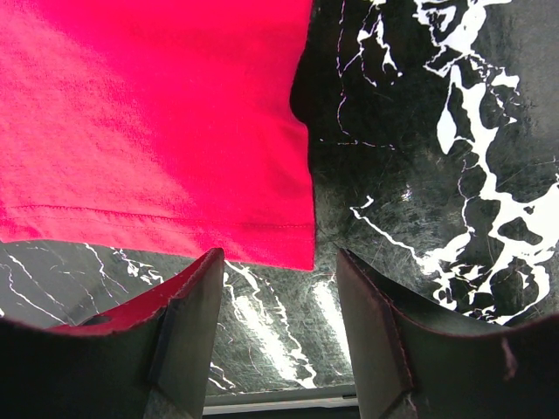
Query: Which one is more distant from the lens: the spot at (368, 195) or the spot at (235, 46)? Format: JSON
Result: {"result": "spot at (368, 195)"}
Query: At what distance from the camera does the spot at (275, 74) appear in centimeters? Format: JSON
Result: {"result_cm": 12.3}
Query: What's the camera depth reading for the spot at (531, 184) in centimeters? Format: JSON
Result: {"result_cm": 12.7}
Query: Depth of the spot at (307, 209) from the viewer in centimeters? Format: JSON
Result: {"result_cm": 15.0}
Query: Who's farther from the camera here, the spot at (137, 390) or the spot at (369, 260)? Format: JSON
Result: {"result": "spot at (369, 260)"}
